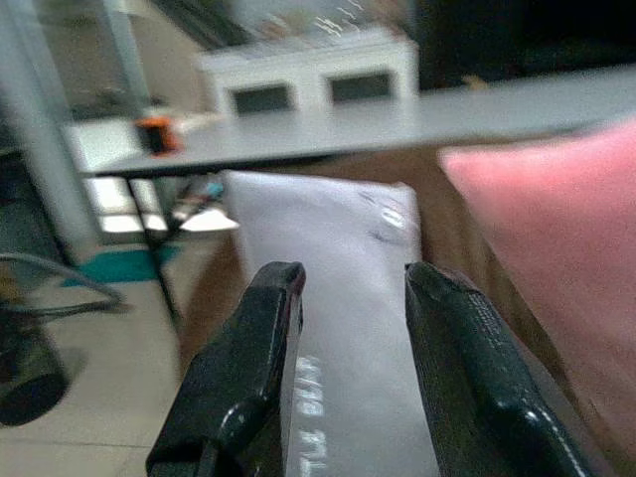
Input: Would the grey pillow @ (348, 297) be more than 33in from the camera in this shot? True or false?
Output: false
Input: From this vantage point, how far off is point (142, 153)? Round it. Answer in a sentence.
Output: The camera sees point (142, 153) at a depth of 39in.
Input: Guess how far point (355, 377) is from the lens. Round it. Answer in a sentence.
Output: In this image, the depth of point (355, 377) is roughly 17in.
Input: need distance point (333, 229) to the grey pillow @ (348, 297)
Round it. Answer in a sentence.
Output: As the crow flies, point (333, 229) to the grey pillow @ (348, 297) is 3in.
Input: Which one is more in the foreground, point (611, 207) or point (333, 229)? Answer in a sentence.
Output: Out of point (611, 207) and point (333, 229), closest to the camera is point (611, 207).
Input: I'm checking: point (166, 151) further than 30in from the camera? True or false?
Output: true
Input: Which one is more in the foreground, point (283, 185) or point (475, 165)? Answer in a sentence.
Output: In this photo, of point (283, 185) and point (475, 165), the one closer to the camera is point (475, 165).
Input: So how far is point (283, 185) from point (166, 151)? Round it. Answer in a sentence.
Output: The straight-line distance between point (283, 185) and point (166, 151) is 23in.
